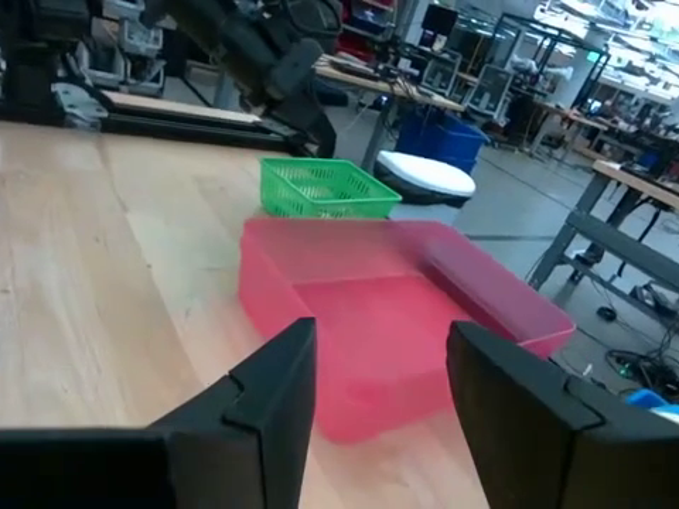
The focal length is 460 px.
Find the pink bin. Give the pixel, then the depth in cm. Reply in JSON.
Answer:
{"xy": [375, 318], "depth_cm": 42.7}

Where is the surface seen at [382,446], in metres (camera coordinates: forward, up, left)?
(0.304, -0.128, -0.029)

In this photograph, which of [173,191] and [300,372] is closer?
[300,372]

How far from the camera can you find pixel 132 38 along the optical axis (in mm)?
1971

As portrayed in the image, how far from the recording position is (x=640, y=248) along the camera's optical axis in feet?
7.641

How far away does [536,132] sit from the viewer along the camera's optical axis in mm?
5689

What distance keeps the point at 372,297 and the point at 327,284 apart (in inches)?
1.86

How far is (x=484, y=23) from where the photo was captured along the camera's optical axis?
517.8 cm

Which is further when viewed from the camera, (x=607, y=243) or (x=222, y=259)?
(x=607, y=243)

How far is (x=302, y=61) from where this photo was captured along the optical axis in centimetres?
40.1

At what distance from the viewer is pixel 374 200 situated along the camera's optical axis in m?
0.536

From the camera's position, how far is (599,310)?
2.821 metres

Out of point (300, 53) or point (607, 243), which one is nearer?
point (300, 53)

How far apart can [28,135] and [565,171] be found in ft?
19.184

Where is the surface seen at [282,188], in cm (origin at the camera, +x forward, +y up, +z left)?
(50.5, 7.2, 6.3)

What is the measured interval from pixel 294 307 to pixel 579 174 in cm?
593.6

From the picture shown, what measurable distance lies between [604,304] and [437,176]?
1.801 m

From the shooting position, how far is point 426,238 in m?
0.507
